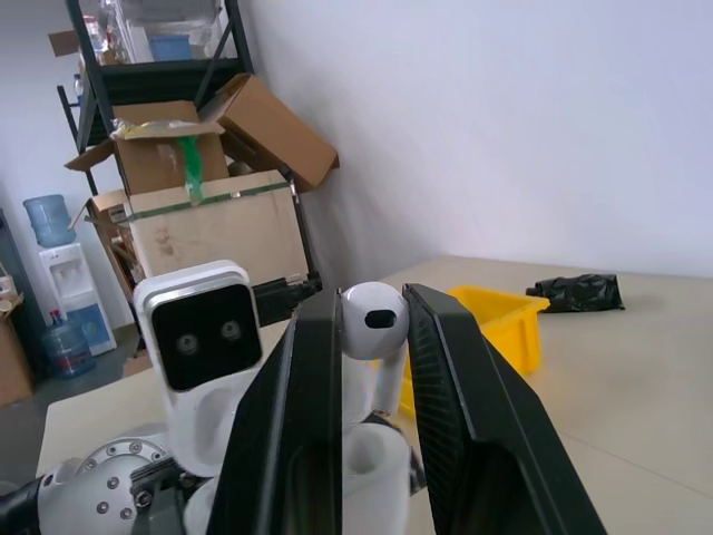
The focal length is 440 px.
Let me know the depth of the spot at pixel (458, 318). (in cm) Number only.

7.8

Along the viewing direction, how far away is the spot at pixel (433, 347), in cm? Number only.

7.4

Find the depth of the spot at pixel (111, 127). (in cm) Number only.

105.7

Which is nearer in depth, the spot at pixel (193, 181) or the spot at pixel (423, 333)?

spot at pixel (423, 333)

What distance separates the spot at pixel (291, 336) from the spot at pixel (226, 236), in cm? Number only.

102.5

